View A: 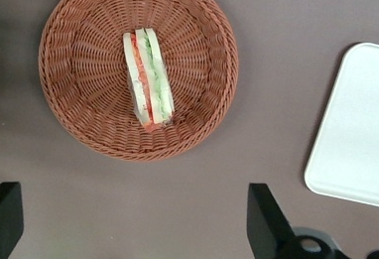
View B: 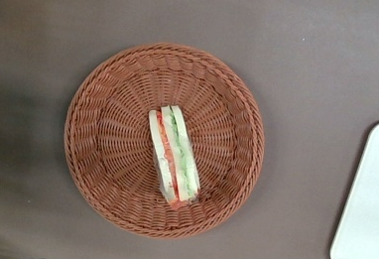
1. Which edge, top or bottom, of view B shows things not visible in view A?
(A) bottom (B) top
B
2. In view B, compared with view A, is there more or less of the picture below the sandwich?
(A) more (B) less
B
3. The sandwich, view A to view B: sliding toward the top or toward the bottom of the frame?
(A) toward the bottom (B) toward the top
A
